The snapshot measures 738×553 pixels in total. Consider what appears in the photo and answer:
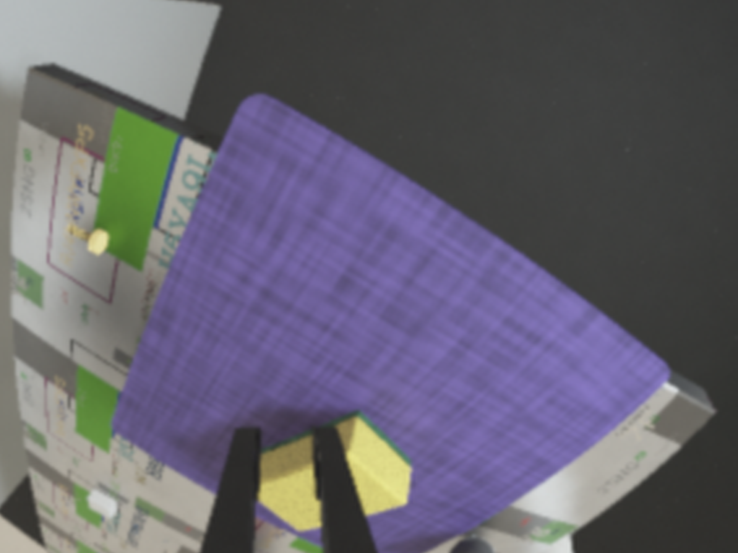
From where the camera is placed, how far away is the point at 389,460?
0.894 ft

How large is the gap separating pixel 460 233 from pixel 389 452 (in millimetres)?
149

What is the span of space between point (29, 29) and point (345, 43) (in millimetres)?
626

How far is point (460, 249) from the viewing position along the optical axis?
0.717ft

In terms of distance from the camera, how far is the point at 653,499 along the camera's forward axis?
1.421 m

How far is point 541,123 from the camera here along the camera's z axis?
2.892 ft

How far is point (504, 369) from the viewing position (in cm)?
24.9

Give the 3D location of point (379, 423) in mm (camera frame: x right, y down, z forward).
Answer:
(9, 94, 281)

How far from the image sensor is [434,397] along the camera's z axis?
0.869 ft

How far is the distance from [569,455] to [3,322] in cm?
82.3

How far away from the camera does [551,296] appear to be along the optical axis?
22.4 cm

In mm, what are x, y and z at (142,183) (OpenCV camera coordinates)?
(-125, -50, 224)

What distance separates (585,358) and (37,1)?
0.637m

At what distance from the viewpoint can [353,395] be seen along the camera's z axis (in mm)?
272
